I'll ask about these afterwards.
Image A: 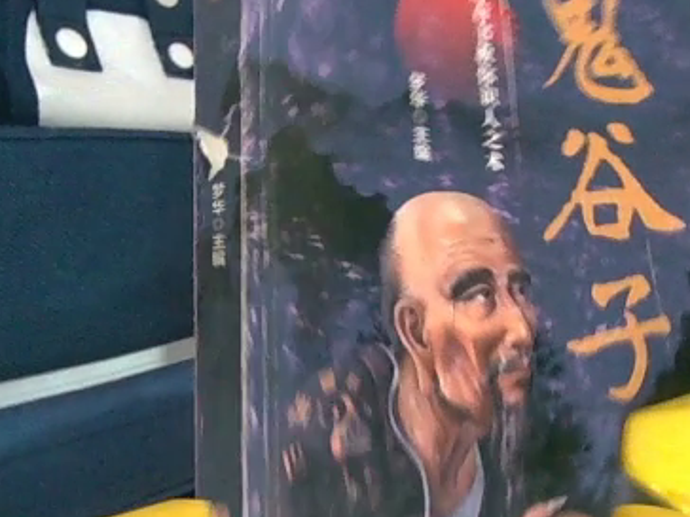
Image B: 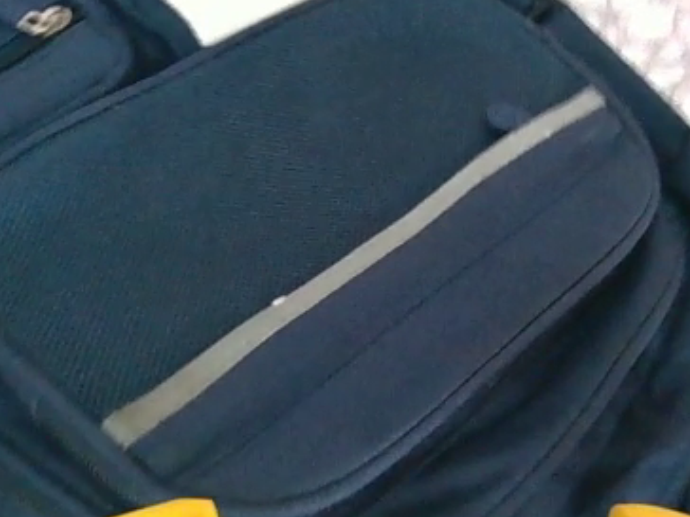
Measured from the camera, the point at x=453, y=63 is 291 millimeters away.
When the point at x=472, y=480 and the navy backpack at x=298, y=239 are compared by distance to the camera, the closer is the point at x=472, y=480.
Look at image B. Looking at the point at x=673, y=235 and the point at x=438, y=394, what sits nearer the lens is the point at x=438, y=394.
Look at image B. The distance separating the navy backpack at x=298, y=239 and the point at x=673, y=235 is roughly 149 millimeters.
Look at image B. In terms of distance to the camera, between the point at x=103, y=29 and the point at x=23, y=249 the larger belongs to the point at x=103, y=29.
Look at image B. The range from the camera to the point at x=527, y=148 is 269 millimeters.
